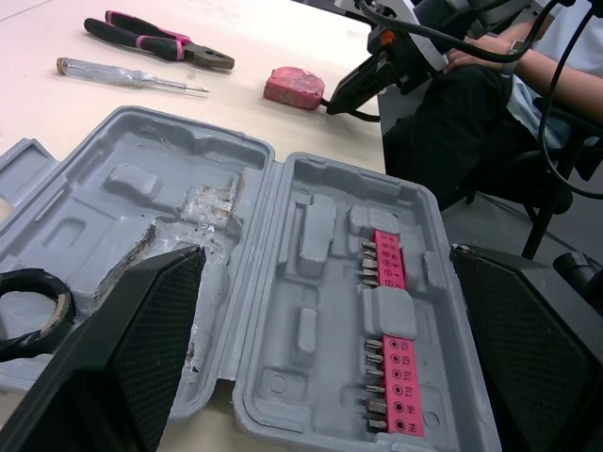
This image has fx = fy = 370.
The surface at (382,304) or the surface at (167,103), farther from camera?
Answer:
the surface at (167,103)
Seen from the camera, which is farther off, the surface at (211,419) or the surface at (72,177)?
Answer:
the surface at (72,177)
Give me the direct distance from the surface at (382,304) to the surface at (167,103). Measure in centimetres.
Answer:
26.1 cm
How much distance separates the camera from the surface at (188,36), in centimetres?
Answer:
44.9 cm
distance camera the surface at (291,199)
Measure in centimetres.
Answer:
25.7 cm
Find the distance between the surface at (211,419) and the surface at (72,177). Measure in centimetres.
Answer:
16.1 cm
